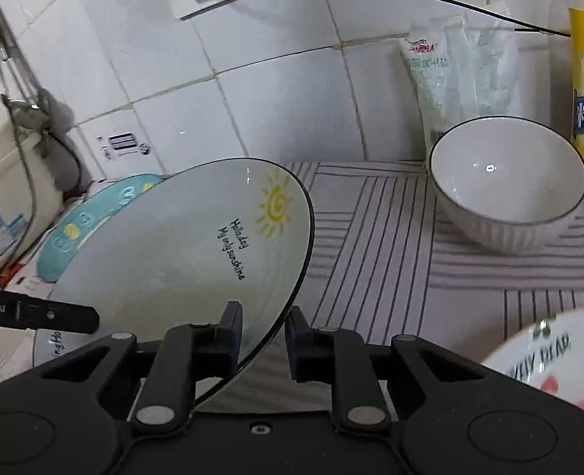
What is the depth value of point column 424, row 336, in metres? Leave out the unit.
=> 0.201
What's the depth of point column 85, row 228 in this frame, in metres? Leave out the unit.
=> 0.417
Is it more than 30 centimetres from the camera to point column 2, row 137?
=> yes
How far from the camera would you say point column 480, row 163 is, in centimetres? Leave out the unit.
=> 24.5
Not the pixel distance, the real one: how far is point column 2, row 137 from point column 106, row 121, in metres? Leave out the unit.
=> 0.171
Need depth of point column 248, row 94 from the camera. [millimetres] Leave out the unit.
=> 358
